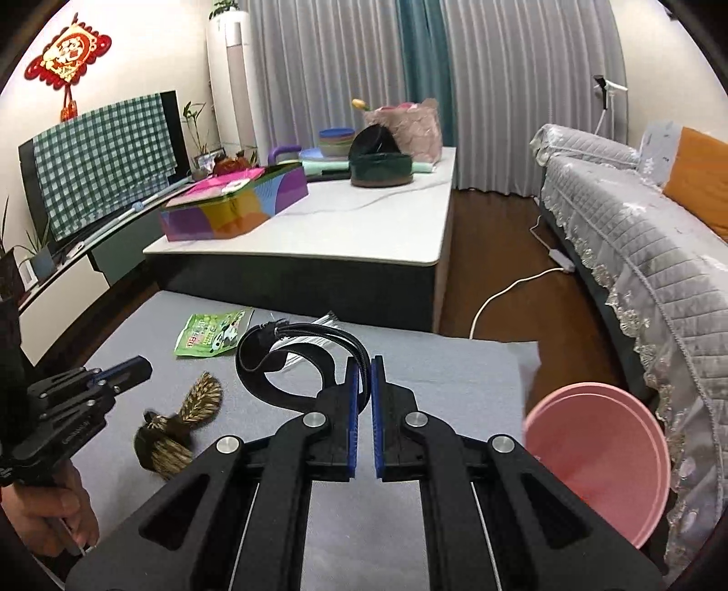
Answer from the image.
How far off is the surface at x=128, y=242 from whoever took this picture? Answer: Approximately 101.0 cm
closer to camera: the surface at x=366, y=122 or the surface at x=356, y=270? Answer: The surface at x=356, y=270
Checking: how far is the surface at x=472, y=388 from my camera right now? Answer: Approximately 26.4 cm
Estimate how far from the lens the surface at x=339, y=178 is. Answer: Approximately 65.3 cm
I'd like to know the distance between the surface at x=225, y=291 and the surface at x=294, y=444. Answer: Approximately 41.6 cm
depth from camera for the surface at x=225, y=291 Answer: Approximately 42.3 cm
